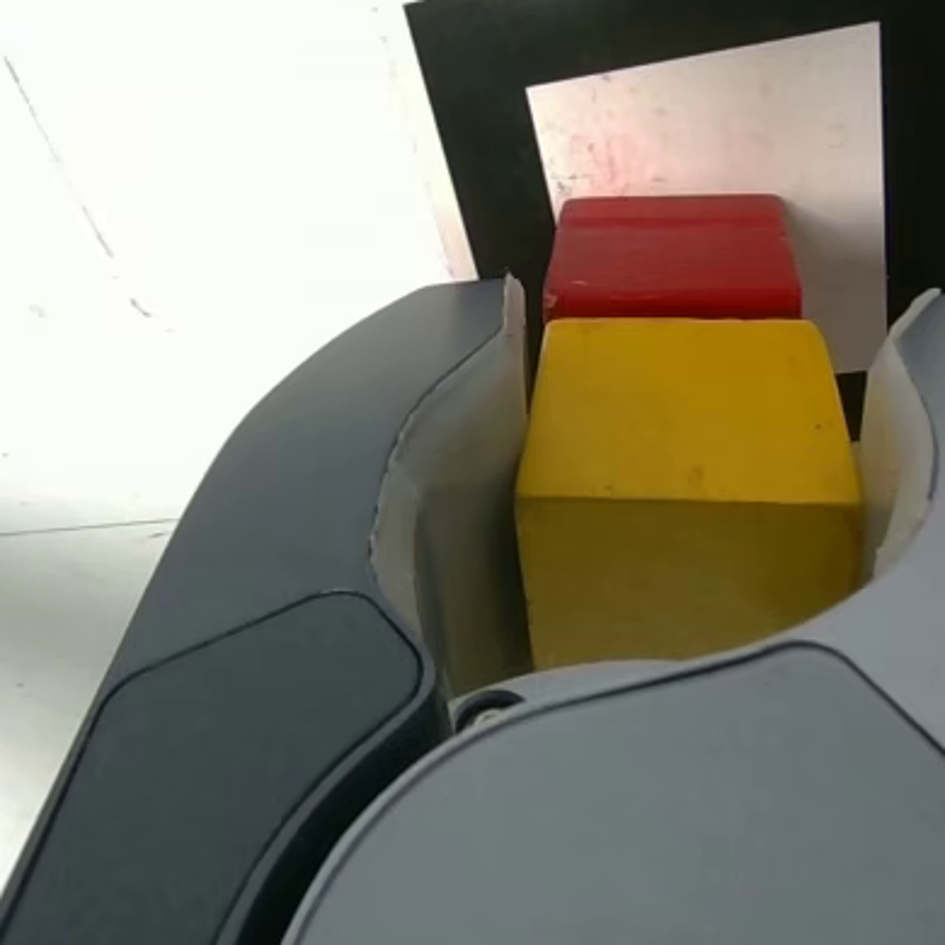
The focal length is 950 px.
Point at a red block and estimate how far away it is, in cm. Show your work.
Pixel: (633, 255)
Edges: (550, 259), (792, 256)
Size in the image = √((792 - 550)² + (259 - 256)²) = 242 px
True size ≈ 4.0 cm
Distance from the camera = focal length × true size / size in the image = 950 × 4.0 / 242 = 15.7 cm
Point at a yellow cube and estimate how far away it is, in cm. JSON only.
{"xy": [686, 478], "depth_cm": 11.0}
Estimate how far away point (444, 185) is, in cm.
18.4
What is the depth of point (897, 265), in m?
0.183
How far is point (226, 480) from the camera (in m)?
0.088
